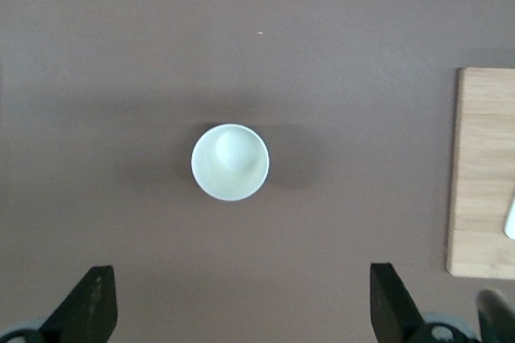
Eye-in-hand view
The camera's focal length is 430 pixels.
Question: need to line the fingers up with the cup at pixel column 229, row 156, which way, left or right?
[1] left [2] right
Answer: [1] left

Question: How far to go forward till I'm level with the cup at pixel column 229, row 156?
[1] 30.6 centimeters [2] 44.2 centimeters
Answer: [1] 30.6 centimeters

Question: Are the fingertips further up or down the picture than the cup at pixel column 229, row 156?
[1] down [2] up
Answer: [1] down

